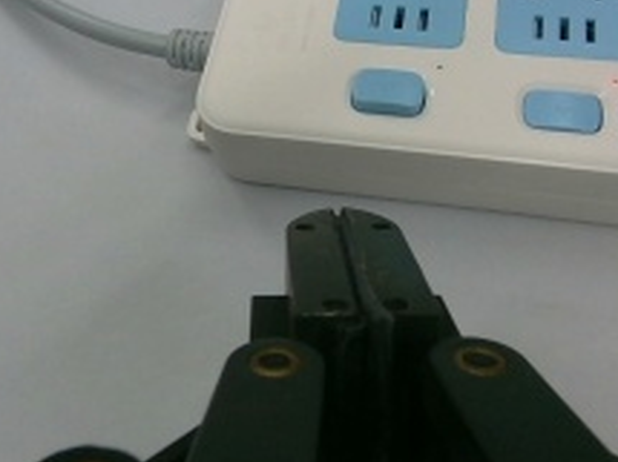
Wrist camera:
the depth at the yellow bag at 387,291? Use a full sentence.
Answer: I'd need a view that shows the yellow bag, and this one doesn't.
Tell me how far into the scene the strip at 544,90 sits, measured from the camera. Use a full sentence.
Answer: Relative to the camera, the strip at 544,90 sits at a depth of 6.1 inches.
